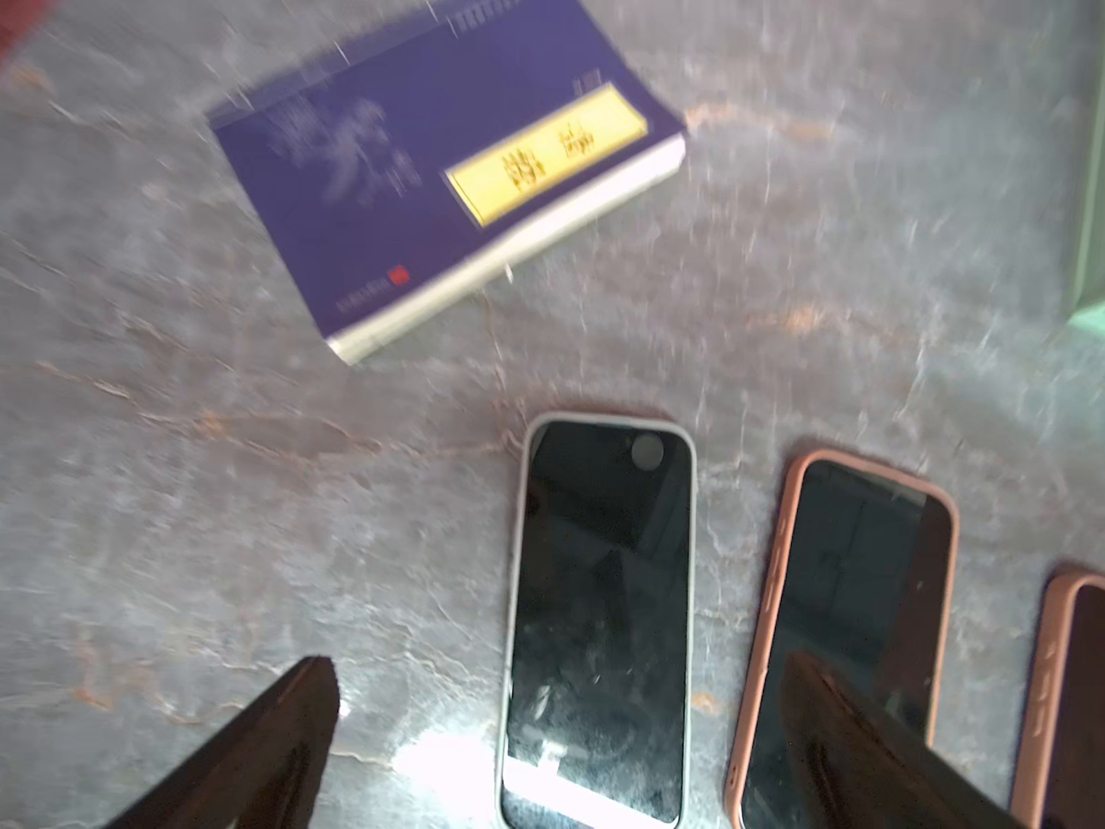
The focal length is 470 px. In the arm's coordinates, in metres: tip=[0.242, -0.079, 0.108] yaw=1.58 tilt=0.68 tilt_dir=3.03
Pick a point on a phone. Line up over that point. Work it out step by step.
Phone: pixel (597, 669)
Spot straight below the gripper: (536, 595)
Offset right in the image ≈ 0.025 m
Offset up in the image ≈ -0.025 m
Image right, in the arm's axes = (cos(yaw), sin(yaw)) = (cos(1.58), sin(1.58)) = (-0.009, 1.000)
Image up, in the arm's axes = (-sin(yaw), cos(yaw)) = (-1.000, -0.009)
Move = offset right × image right + offset up × image up = 0.025 × (-0.009, 1.000) + (-0.025) × (-1.000, -0.009) = (0.025, 0.025) m
Goal = tip + move = (0.242, -0.079) + (0.025, 0.025) = (0.267, -0.054) m
Length of the move = √(0.025² + 0.025²) = 0.035 m
Lined up to begin with (within 0.02 m)? 0.035 ≥ 0.02, so no
